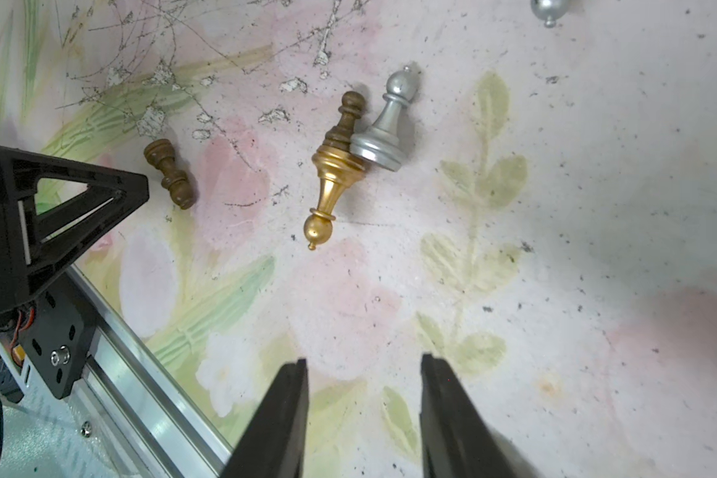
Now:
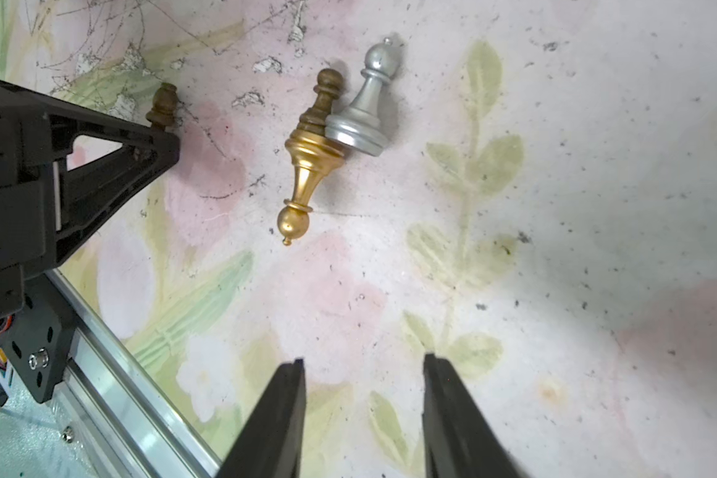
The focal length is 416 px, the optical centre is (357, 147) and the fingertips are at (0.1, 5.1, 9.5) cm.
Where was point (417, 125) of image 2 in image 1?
[432, 144]
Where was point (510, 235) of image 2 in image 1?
[514, 245]
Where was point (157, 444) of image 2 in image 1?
[174, 436]
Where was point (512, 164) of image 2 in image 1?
[517, 181]
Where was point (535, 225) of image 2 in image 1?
[536, 236]
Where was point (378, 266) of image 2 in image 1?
[394, 271]
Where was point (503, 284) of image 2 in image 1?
[508, 289]
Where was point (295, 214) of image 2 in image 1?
[320, 222]
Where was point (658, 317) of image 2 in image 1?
[643, 319]
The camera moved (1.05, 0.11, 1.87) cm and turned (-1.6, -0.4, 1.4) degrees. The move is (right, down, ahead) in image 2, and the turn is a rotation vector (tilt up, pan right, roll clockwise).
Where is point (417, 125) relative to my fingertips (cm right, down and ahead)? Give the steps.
Same point in image 1: (432, 144)
Lens distortion: small
Without the rotation = (432, 144) rotated by (1.6, 0.4, -1.4) degrees = (435, 130)
Shift in x = 435 - 417 = 18 px
Pixels from centre = 435 - 357 = 78 px
Depth = (focal length * move right - pixels from centre * move ahead) / shift = (416 * 1.05 - 78 * 1.87) / 18 = (436.8 - 145.86) / 18 = 290.94 / 18 = 16.2 cm
Right of the camera = (x - centre x) * depth / focal length = (417 - 357) * 16.2 / 416 = 2.3 cm
Down from the camera = (y - centre y) * depth / focal length = (125 - 147) * 16.2 / 416 = -0.9 cm
From the fingertips = (right, down, depth) - fingertips = (2.3, -0.9, 16.2) - (0.1, 5.1, 9.5) = (2.2, -6.0, 6.7) cm
Between the fingers? no
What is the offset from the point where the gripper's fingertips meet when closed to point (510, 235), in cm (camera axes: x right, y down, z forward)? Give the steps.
Same point in image 1: (514, 245)
Lens distortion: small
Without the rotation = (514, 245) rotated by (1.6, 0.4, -1.4) degrees = (519, 229)
Shift in x = 519 - 510 = 9 px, too small to triangulate
Estimated depth ~ 14.6 cm
Right of the camera ~ 5.4 cm
Down from the camera ~ 2.9 cm
From the fingertips = (right, down, depth) - fingertips = (5.4, 2.9, 14.6) - (0.1, 5.1, 9.5) = (5.3, -2.2, 5.1) cm
Between the fingers? no
